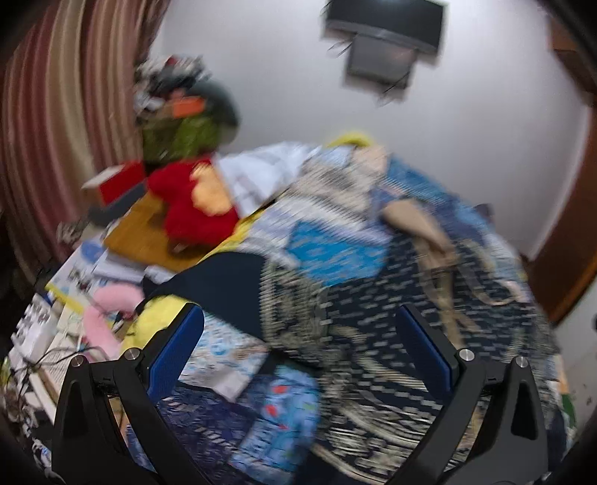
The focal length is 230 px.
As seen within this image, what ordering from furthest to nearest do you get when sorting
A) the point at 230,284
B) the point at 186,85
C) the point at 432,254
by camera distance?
the point at 186,85 → the point at 432,254 → the point at 230,284

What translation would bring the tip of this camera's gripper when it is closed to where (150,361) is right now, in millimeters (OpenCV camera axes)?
(-52, 8, -71)

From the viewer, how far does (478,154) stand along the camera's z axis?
1203mm

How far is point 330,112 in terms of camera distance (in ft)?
4.452

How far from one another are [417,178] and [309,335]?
0.723 meters

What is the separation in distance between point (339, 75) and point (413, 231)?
1.279 metres

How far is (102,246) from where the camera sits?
50.8 centimetres

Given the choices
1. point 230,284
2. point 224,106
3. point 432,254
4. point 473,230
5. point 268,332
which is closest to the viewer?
point 268,332

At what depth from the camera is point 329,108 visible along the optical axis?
4.401 feet

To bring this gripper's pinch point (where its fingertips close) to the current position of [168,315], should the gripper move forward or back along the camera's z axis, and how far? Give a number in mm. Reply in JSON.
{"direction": "forward", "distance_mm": 96}

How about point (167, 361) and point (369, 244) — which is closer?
point (167, 361)

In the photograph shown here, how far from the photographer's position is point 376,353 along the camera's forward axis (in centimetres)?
30.5

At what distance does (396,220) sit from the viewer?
0.487 m

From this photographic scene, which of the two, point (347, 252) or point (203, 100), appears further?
point (203, 100)

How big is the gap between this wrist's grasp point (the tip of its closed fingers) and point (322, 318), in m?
0.234

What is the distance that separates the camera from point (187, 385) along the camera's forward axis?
21.4 cm

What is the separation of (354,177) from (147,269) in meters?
0.635

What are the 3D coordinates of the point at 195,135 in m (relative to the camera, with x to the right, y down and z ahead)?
(-0.659, -0.668, 1.249)

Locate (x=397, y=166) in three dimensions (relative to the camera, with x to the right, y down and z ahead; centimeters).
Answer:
(36.5, -27.4, 76.4)

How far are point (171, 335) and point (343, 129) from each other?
1.586 meters

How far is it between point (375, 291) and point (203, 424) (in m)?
0.357

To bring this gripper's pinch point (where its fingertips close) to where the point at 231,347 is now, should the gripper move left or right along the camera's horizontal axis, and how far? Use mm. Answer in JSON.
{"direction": "left", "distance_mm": 81}

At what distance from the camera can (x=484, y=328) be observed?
29.4 centimetres

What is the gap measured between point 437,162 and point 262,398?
66.70 inches

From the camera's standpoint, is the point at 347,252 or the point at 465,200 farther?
the point at 465,200

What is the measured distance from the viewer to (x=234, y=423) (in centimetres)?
20.7

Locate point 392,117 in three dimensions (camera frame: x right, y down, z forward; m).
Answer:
(0.618, -0.817, 1.271)
